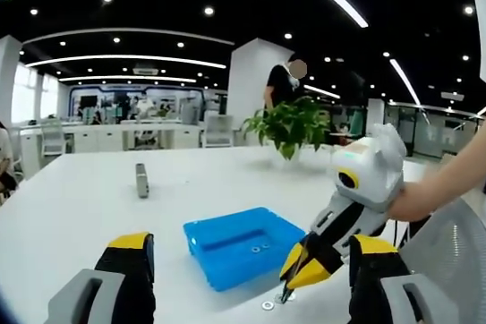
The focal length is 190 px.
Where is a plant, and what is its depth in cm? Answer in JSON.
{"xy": [298, 123], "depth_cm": 74.7}
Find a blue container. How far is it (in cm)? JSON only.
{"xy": [238, 247], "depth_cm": 30.1}
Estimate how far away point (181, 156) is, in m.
0.94
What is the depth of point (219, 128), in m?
3.04
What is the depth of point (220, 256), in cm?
27.0
